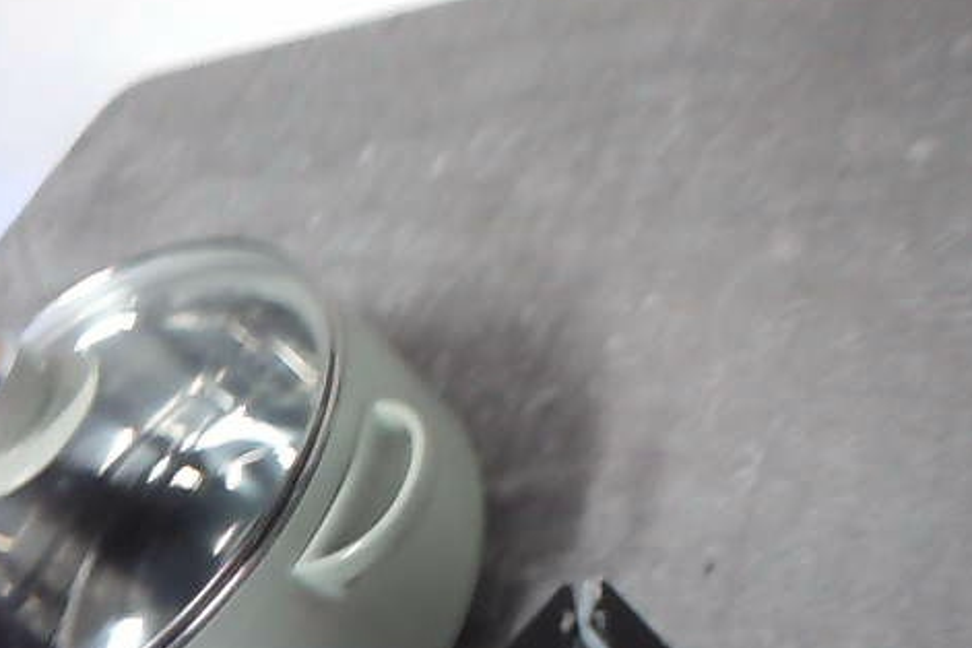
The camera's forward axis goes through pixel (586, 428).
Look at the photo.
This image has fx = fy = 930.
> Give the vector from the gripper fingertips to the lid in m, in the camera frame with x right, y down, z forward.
(-0.221, -0.011, 0.298)
